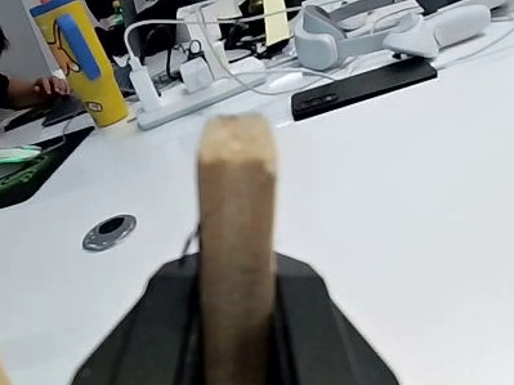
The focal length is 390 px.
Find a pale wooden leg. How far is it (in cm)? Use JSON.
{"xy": [236, 157], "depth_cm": 6.1}
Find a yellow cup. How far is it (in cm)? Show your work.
Location: (61, 18)
Endpoints: (63, 70), (103, 50)
Span in pixels = √((103 − 63)² + (70 − 50)²) = 45 px
Actual span ≈ 7.8 cm
Depth = focal length × actual span ÷ span in pixels = 390 × 7.8 ÷ 45 = 67.6 cm
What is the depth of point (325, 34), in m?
0.55
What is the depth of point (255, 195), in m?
0.06
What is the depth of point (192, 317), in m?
0.07
